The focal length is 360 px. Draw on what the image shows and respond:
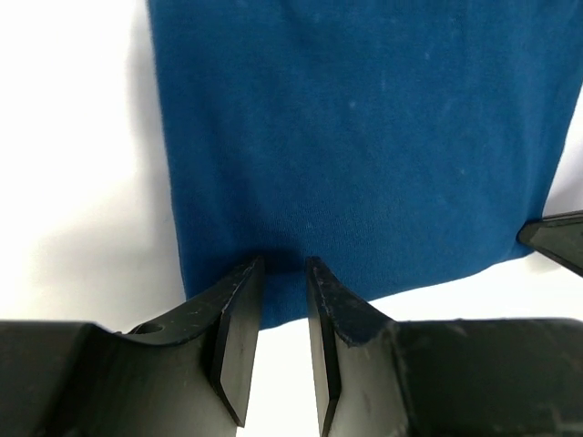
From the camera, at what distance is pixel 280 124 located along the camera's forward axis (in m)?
0.13

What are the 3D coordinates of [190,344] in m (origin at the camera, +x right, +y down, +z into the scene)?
(-0.018, 0.021, 0.060)

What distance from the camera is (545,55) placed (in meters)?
0.18

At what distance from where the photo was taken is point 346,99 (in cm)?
14.3

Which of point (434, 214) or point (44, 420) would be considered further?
point (434, 214)

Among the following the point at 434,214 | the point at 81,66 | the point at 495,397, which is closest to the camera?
the point at 495,397

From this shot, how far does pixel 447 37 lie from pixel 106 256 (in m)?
0.16

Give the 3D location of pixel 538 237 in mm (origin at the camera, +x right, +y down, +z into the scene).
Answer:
(152, 8, 219)

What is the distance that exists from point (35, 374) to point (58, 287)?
0.334ft

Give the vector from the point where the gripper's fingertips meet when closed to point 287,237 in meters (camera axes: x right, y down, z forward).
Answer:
(0.003, -0.010, 0.002)

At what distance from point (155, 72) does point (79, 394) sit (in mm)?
101

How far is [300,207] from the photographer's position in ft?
0.49

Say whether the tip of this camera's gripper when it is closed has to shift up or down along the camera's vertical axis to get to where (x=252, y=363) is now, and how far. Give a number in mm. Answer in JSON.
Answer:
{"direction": "down", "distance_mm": 37}

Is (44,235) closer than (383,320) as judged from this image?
No

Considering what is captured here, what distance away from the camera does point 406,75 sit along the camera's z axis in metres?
0.15

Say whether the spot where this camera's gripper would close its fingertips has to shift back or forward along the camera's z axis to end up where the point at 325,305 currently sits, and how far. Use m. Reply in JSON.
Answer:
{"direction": "back", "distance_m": 0.060}

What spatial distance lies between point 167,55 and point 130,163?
0.04m

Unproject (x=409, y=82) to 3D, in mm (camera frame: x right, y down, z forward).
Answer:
(50, -61, 153)

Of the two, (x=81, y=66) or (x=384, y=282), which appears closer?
(x=81, y=66)

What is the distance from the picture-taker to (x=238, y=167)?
0.433ft

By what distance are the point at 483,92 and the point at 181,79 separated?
0.461ft

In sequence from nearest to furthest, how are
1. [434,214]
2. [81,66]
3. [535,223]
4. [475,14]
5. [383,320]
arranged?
[383,320], [81,66], [475,14], [434,214], [535,223]

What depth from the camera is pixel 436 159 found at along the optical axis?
17.5 cm

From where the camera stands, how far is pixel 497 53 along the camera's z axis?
164 mm

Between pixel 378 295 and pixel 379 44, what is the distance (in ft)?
0.40

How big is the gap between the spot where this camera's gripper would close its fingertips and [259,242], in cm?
1.2

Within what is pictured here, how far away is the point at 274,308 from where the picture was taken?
0.16 meters
